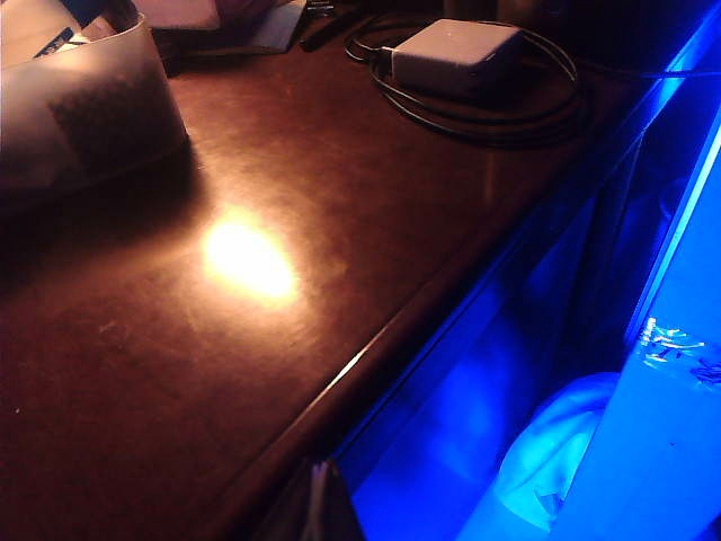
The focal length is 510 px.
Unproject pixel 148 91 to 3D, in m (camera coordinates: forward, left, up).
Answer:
(0.344, 0.146, 0.118)

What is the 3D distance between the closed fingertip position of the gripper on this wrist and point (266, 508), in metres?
0.101

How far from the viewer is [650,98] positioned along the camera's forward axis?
38.4cm

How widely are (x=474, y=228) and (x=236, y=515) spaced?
0.588ft

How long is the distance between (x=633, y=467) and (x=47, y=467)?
48.1cm

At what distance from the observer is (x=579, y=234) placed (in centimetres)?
80.2

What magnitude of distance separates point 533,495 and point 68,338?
2.468 ft

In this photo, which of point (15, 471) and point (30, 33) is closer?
point (15, 471)

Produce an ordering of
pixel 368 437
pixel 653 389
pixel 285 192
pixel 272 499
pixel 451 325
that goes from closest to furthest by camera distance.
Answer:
1. pixel 272 499
2. pixel 368 437
3. pixel 451 325
4. pixel 285 192
5. pixel 653 389

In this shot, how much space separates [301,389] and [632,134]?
32.1 centimetres

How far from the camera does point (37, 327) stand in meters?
0.251

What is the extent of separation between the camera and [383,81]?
42.4cm

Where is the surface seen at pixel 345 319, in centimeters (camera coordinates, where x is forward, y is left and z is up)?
(23.5, 1.0, -2.3)

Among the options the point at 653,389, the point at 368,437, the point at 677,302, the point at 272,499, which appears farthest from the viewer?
the point at 653,389

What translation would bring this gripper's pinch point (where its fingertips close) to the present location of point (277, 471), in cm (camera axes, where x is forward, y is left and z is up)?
(9.0, 2.3, -3.6)

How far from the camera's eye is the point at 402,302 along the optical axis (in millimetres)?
240

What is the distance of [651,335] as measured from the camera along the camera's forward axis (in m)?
0.389

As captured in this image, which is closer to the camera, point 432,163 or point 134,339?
point 134,339

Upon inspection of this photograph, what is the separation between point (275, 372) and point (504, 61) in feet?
0.999

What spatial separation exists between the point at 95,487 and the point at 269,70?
0.384 m

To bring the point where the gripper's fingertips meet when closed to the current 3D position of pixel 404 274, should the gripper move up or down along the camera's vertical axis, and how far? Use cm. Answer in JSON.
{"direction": "up", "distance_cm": 3.4}

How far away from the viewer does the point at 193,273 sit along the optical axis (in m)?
0.269

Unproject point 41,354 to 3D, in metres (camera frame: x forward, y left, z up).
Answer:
(0.237, 0.150, -0.039)

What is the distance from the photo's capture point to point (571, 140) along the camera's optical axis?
0.334 metres

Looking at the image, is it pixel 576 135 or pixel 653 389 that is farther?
pixel 653 389

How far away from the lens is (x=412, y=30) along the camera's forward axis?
497 millimetres

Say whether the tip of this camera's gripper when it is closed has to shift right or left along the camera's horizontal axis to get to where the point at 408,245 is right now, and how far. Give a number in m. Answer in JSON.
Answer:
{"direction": "right", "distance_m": 0.031}
